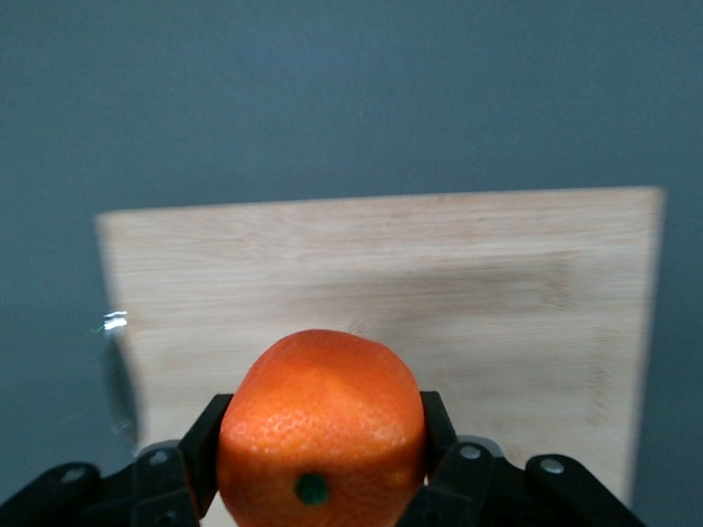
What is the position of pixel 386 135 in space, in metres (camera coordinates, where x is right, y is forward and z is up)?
(0.019, 0.254, 0.079)

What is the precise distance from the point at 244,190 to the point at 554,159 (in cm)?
18.9

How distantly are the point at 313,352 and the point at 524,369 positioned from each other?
189 mm

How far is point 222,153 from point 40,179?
4.57 inches

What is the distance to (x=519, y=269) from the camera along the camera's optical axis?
25.7cm

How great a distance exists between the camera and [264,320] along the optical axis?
0.874 ft

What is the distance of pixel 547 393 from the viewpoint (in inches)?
10.82

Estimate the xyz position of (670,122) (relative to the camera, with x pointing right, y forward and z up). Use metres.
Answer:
(0.187, 0.250, 0.087)

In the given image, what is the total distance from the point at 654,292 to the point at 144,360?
1.091 feet

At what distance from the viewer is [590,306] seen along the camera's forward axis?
0.857 ft

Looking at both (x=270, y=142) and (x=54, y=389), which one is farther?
(x=54, y=389)

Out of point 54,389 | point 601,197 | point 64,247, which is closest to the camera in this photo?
point 601,197

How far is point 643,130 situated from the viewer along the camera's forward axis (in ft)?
0.82

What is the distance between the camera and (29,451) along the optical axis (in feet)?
1.00

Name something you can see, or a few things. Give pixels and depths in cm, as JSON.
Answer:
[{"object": "board", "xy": [439, 275], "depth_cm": 25.8}, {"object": "orange", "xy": [321, 428], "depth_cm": 11.3}]

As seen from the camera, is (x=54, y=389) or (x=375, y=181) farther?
(x=54, y=389)

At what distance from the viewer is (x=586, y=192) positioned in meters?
0.25

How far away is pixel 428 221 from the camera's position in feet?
0.83
